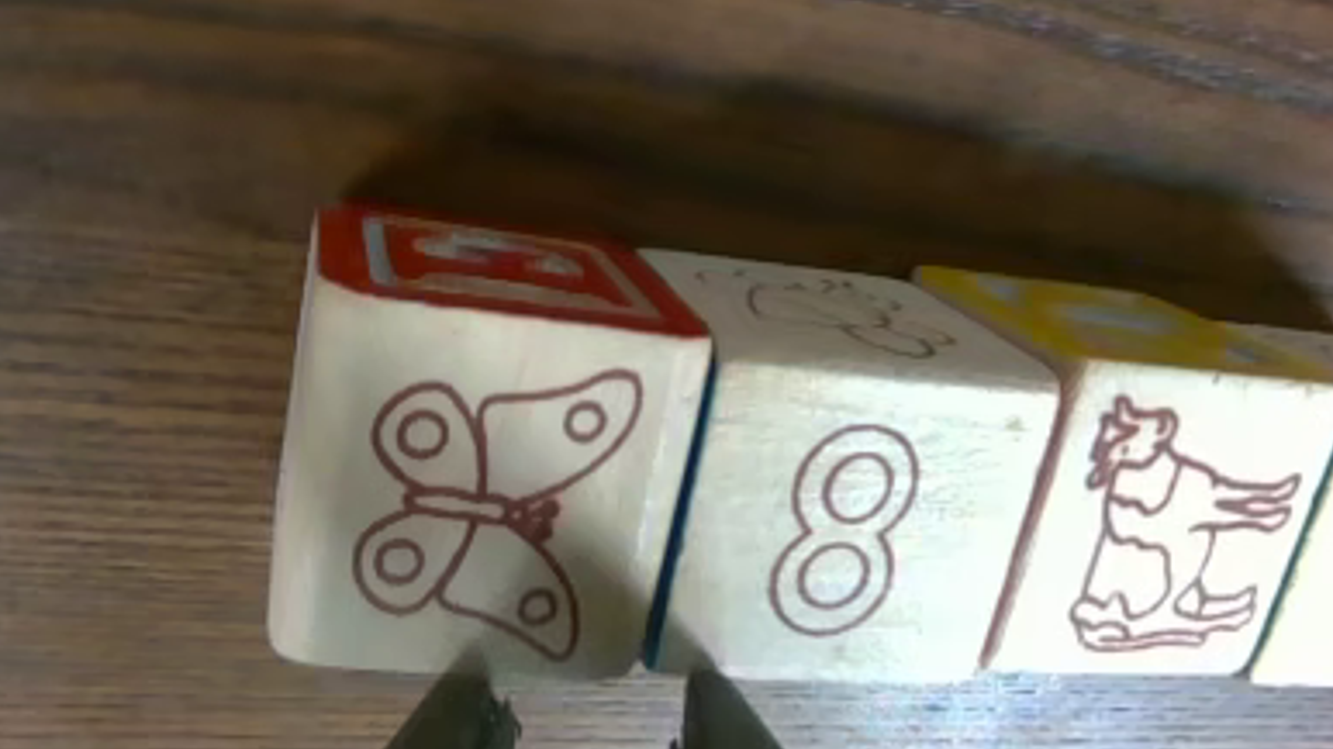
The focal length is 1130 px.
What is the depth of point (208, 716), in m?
0.118
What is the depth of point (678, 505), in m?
0.088
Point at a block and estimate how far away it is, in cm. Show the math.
Location: (502, 343)
Opposite edges: (287, 427), (676, 486)
Apparent size = √((676 − 287)² + (486 − 427)²) = 393 px
True size ≈ 2.9 cm
Distance from the camera = focal length × true size / apparent size = 1130 × 2.9 / 393 = 8.3 cm
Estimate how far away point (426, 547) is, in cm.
8.1
